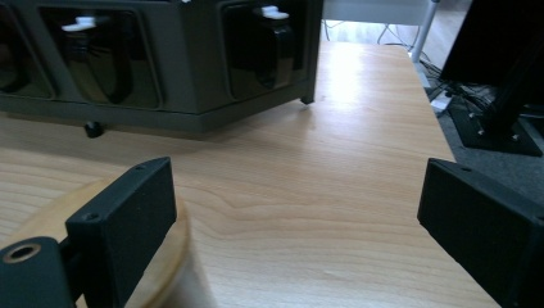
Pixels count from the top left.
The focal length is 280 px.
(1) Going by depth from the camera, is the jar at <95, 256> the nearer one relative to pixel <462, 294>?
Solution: yes
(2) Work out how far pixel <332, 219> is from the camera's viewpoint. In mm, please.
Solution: 213 millimeters
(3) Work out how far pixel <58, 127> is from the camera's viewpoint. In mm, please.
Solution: 301 millimeters
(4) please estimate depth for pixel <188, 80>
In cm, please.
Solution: 22.4 centimeters
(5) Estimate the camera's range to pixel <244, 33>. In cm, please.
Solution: 22.1 centimeters
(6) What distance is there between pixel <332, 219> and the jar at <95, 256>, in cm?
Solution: 17.7 centimeters
